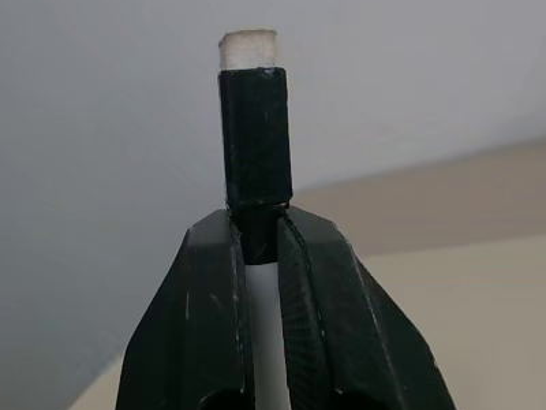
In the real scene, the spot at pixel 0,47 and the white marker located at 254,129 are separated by 31.2 inches, point to point.
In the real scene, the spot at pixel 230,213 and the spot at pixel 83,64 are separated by 28.1 inches, point to point.
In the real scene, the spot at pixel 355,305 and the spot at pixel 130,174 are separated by 29.4 inches, point to point.
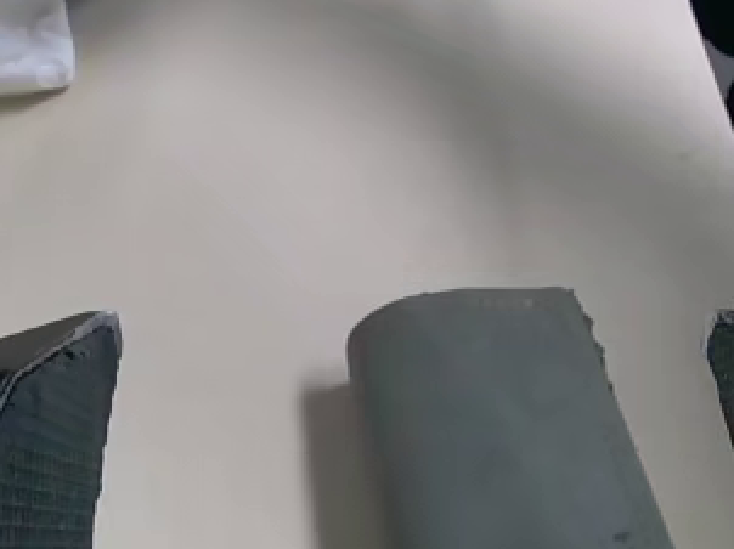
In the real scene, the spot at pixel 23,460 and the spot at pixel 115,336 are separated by 1.2 inches, point to point.
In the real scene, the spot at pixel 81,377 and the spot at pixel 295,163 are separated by 8.6 inches, point to point.
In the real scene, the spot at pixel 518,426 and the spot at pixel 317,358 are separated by 2.7 inches, point to point.
